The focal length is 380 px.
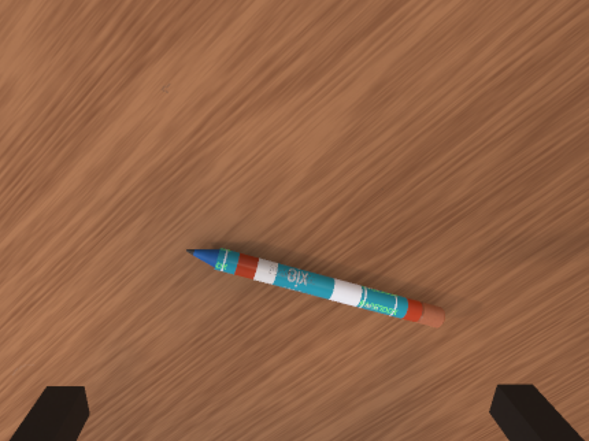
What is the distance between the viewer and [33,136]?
132 mm

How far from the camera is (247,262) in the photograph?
0.146 metres

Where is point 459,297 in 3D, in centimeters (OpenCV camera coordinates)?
(6.8, 3.3, 16.7)

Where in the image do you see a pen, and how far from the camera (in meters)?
(321,285), 0.151 meters

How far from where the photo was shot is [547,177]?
0.151 m

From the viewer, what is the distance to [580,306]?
17.2cm

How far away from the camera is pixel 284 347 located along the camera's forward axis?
0.555 ft

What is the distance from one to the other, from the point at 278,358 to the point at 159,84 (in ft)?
0.403

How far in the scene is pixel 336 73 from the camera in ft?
0.437

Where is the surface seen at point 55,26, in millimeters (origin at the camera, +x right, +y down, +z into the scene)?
(-78, -63, 121)

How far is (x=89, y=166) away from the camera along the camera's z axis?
13.7 cm

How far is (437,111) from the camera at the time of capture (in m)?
0.140
